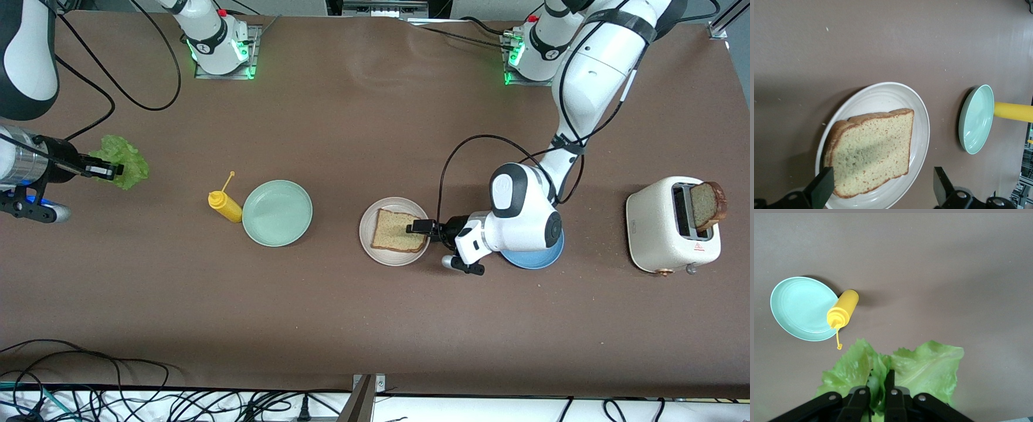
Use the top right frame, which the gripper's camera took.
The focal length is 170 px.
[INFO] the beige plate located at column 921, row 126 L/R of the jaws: right
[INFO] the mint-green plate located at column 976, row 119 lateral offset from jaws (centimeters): right by 26
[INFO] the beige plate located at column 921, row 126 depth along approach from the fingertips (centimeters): 15
